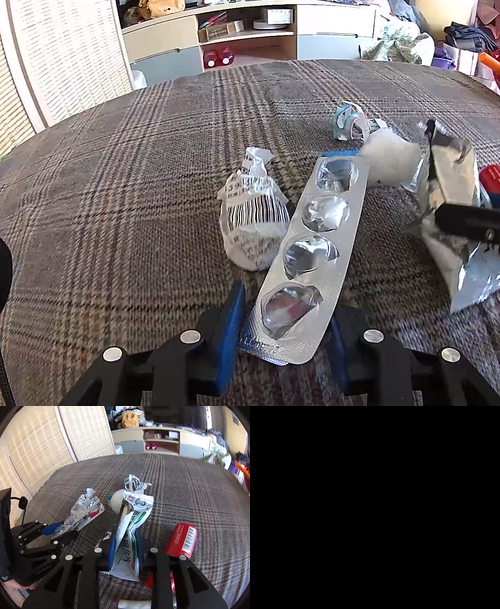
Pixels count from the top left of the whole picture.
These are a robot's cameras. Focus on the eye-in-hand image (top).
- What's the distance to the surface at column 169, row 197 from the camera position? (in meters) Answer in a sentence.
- The surface at column 169, row 197 has a depth from the camera of 0.180 meters.
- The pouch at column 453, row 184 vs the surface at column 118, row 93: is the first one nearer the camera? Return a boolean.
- True
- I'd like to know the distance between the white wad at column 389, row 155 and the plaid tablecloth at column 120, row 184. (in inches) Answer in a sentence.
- The distance separating the white wad at column 389, row 155 and the plaid tablecloth at column 120, row 184 is roughly 7.8 inches.
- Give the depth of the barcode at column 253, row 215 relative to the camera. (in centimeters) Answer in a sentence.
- Along the camera's viewing axis, the barcode at column 253, row 215 is 13.4 centimeters out.
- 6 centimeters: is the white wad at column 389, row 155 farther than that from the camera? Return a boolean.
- True
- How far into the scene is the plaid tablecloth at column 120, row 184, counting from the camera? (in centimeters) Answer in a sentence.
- The plaid tablecloth at column 120, row 184 sits 19.9 centimeters from the camera.
